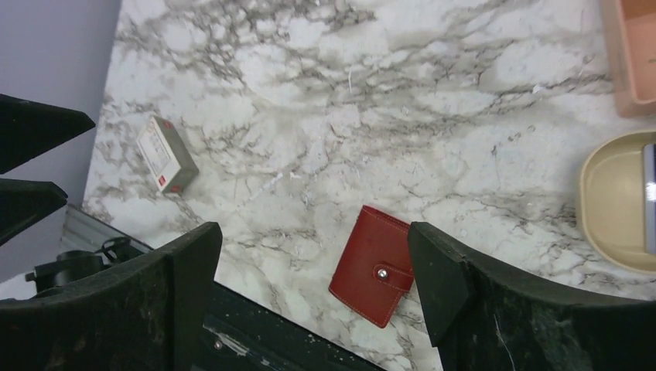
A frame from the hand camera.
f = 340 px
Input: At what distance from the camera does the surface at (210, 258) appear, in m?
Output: About 0.135m from the camera.
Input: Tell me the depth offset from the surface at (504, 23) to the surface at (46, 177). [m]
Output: 0.324m.
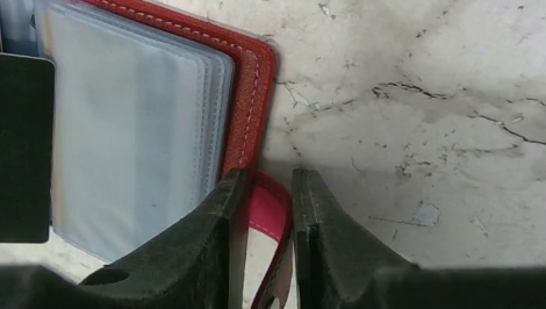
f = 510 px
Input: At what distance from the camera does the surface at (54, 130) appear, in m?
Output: About 0.169m from the camera.
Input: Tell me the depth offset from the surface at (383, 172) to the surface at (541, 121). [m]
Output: -0.023m.
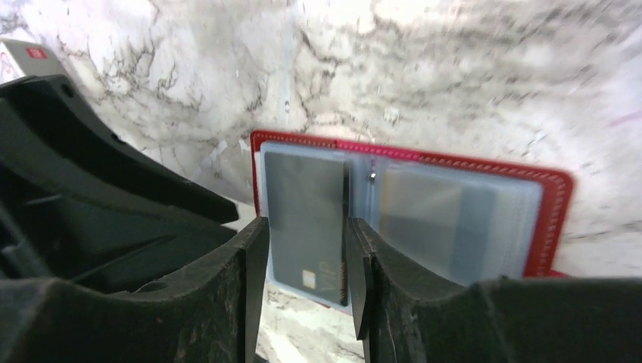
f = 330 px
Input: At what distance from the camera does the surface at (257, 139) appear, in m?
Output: About 0.200m from the camera.
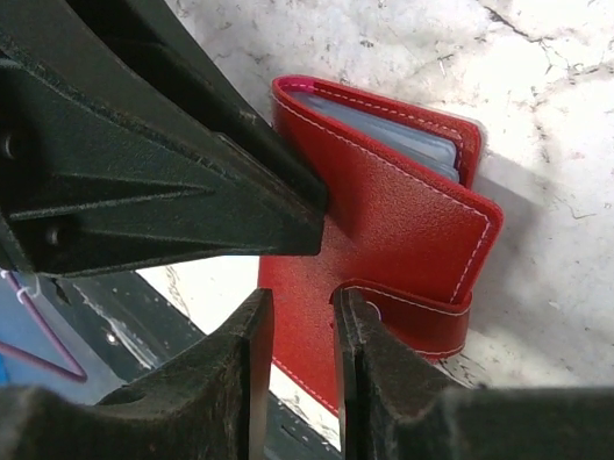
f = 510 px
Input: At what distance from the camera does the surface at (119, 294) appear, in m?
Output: About 0.344m from the camera.
